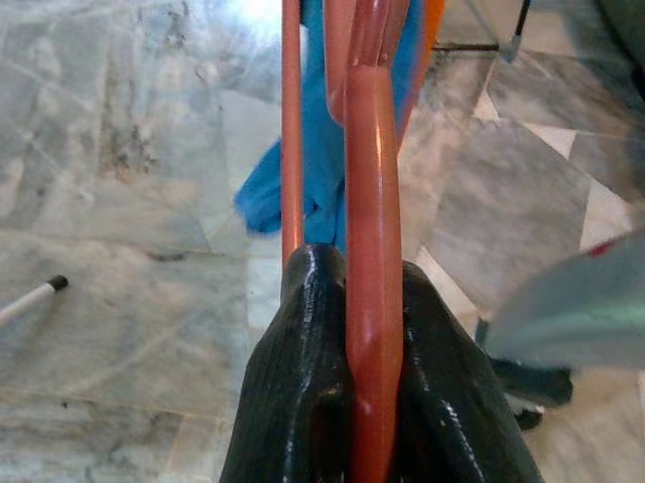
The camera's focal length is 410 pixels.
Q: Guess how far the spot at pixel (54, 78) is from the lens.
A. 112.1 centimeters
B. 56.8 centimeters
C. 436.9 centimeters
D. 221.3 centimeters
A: A
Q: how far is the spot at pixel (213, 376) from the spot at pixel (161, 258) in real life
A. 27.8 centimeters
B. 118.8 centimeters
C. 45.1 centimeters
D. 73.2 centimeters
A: A
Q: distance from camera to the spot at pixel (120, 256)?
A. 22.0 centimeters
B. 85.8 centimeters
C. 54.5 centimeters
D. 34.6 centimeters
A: B
